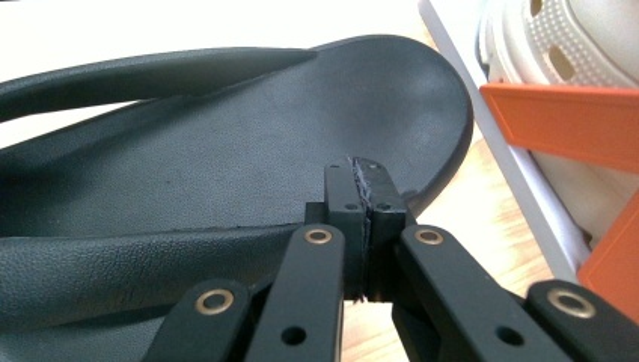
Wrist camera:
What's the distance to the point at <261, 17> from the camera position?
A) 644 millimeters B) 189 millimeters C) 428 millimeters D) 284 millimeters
B)
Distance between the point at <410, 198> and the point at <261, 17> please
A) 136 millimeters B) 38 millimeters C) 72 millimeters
A)
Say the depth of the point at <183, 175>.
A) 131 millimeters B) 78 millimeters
A)
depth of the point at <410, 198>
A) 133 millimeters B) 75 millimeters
A)
